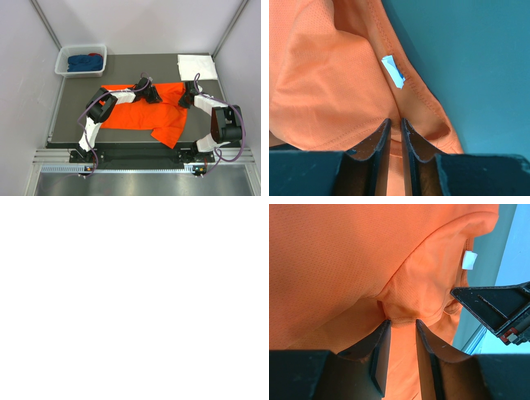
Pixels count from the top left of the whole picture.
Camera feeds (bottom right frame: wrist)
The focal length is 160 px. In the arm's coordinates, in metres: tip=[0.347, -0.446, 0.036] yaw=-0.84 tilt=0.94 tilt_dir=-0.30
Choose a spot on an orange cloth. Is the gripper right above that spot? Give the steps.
Orange cloth: pixel (350, 253)
Spot straight below the gripper: (402, 322)
Error right in the picture ≈ -0.040 m
Error up in the picture ≈ 0.067 m
Picture right, in the arm's axes = (cos(yaw), sin(yaw)) = (cos(-0.84), sin(-0.84)) = (0.667, -0.745)
Picture up, in the arm's axes = (-sin(yaw), cos(yaw)) = (0.745, 0.667)
Move = error right * picture right + error up * picture up = -0.040 * (0.667, -0.745) + 0.067 * (0.745, 0.667) = (0.023, 0.074) m
New position = tip + move = (0.347, -0.446) + (0.023, 0.074) = (0.370, -0.372) m
Length of the move = sqrt(0.023^2 + 0.074^2) = 0.077 m
Lined up (within 0.02 m)? 0.077 >= 0.02, so no
